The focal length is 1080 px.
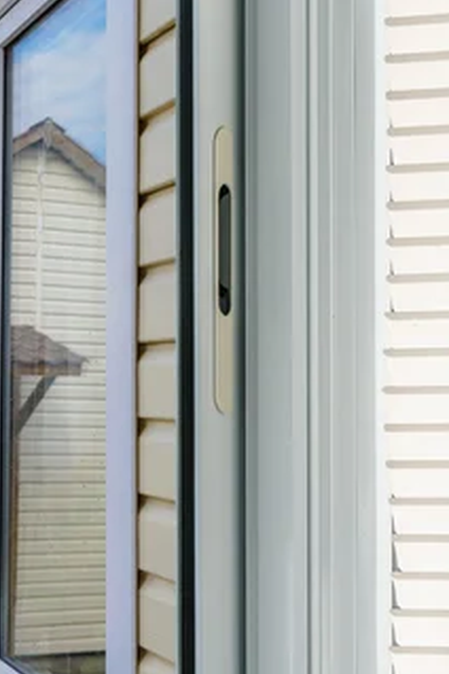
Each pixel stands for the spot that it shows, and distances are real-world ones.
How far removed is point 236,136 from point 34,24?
1342mm

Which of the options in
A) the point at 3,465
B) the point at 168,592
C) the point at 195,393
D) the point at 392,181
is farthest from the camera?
the point at 3,465

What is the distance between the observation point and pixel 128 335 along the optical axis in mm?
1435

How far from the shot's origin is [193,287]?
83 centimetres

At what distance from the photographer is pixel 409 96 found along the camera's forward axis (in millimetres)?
1001

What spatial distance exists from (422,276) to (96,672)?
1.02m

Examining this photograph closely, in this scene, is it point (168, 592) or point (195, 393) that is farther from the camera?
point (168, 592)

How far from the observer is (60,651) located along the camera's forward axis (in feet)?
6.19

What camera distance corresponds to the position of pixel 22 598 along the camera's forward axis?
2.07 m

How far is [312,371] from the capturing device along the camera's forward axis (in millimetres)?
911

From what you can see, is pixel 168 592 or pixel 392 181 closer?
pixel 392 181

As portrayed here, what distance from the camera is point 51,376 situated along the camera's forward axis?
1.98 m

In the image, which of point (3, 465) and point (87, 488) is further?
point (3, 465)

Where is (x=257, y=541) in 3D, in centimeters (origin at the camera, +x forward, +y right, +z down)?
(86, 3, 16)

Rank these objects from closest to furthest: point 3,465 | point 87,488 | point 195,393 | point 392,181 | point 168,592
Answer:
1. point 195,393
2. point 392,181
3. point 168,592
4. point 87,488
5. point 3,465

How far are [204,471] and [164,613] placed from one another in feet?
1.78

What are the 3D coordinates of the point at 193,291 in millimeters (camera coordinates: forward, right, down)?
(835, -24, -35)

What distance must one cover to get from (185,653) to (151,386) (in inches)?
23.1

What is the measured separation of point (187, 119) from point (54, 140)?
122cm

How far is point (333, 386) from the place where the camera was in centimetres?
93

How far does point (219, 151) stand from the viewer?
0.85 metres

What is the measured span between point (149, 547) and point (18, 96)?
1172mm

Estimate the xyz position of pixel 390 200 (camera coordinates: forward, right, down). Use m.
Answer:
(1.00, 0.15, -0.13)
